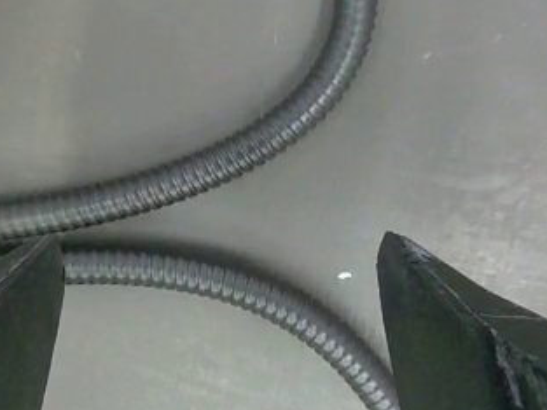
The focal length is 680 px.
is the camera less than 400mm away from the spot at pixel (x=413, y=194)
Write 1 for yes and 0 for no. 1
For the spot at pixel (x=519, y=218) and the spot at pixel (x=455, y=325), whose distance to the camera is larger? the spot at pixel (x=519, y=218)
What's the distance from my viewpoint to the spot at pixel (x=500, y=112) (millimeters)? 230mm
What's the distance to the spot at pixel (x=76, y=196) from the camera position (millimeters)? 227mm
